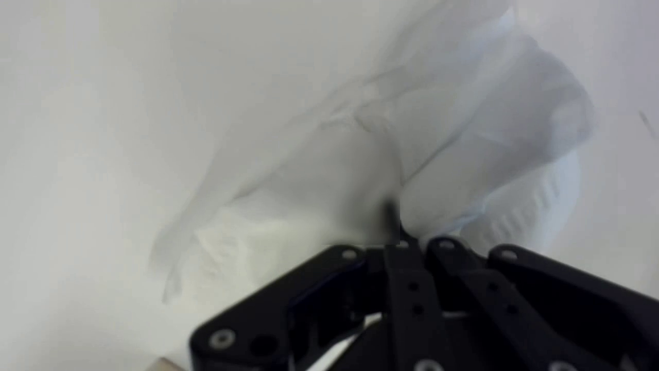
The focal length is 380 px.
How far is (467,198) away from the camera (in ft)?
0.47

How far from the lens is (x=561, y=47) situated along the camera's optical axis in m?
0.16

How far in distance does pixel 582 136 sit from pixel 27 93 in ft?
0.77

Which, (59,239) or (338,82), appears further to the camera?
(59,239)

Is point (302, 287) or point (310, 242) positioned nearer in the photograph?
point (302, 287)

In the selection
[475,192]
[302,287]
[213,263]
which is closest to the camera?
[302,287]

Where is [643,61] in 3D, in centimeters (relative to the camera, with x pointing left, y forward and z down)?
(-13.3, 16.2, -5.4)

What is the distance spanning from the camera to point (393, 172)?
15.5 centimetres

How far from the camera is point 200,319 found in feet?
0.65

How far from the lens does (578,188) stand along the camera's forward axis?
0.18 meters

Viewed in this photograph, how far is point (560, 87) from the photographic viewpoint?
155 mm

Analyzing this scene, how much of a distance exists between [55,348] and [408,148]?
8.35 inches

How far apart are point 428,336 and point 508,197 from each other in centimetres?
9.3

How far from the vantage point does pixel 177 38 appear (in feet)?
0.49

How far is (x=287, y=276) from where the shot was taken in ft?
0.36

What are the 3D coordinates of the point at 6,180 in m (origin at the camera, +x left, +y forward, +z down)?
(0.143, 0.167, -0.003)

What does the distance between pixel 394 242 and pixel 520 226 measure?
0.193ft

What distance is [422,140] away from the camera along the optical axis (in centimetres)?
15.0

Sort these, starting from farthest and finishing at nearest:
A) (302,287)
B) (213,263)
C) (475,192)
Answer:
(213,263) > (475,192) > (302,287)

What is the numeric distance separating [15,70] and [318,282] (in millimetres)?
150

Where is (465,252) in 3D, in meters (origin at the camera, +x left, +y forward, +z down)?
(-0.044, 0.124, 0.021)

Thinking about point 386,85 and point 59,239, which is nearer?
point 386,85

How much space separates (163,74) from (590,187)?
20.1cm
